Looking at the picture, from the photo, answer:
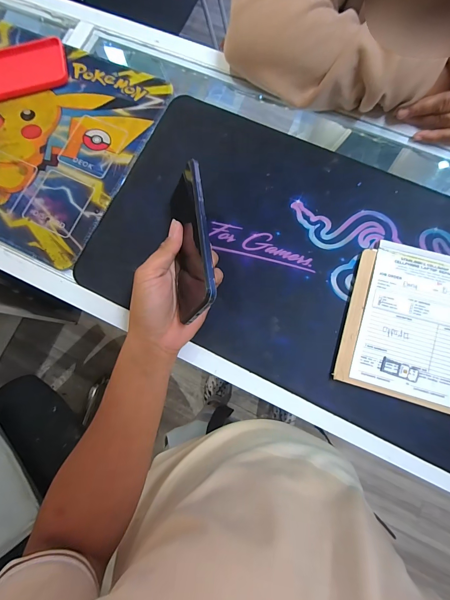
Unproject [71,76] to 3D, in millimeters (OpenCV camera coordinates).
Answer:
(-218, -318, 413)

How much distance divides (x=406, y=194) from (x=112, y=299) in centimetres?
38.4

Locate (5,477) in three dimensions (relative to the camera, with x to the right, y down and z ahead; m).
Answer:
(-0.632, 0.511, 0.841)

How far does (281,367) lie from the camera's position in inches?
13.05

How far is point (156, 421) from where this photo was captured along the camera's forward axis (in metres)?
0.328

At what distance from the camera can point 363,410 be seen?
313 millimetres

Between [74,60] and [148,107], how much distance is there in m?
0.136

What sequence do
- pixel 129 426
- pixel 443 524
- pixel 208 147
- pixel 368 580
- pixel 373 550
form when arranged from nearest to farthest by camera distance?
pixel 368 580 < pixel 373 550 < pixel 129 426 < pixel 208 147 < pixel 443 524

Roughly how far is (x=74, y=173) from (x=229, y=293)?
265mm

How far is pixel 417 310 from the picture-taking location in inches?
12.64

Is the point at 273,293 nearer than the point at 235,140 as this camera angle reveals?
Yes

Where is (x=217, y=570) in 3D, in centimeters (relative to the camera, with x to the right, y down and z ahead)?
(-0.4, 17.3, 18.6)

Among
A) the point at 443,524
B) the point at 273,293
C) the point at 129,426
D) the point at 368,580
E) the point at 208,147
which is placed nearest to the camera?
the point at 368,580

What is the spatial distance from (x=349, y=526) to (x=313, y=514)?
3.2 centimetres

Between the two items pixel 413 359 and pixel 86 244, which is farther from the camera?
pixel 86 244

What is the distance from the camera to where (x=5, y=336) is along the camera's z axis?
140.4cm

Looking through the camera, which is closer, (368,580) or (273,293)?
(368,580)

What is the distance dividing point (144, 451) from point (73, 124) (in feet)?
1.432

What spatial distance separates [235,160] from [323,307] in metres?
0.223

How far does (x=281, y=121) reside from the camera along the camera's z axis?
1.866ft

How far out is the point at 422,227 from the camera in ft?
1.138

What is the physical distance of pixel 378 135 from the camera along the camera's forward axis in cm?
39.3

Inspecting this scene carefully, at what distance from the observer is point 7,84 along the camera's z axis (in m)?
0.417
